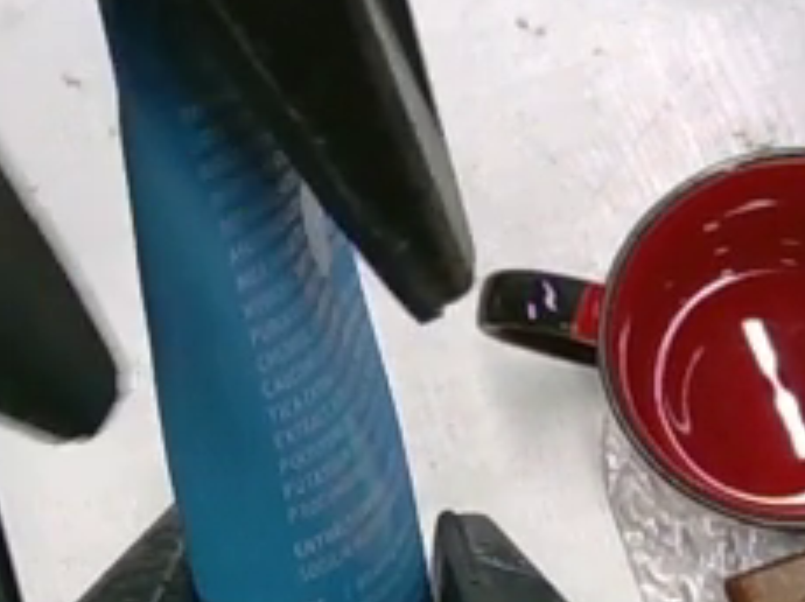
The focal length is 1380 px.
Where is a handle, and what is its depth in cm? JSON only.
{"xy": [544, 313], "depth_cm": 33.9}
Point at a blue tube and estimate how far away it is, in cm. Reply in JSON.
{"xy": [285, 453], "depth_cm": 11.2}
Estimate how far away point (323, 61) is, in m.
0.089
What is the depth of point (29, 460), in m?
0.452
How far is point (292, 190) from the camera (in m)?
0.112
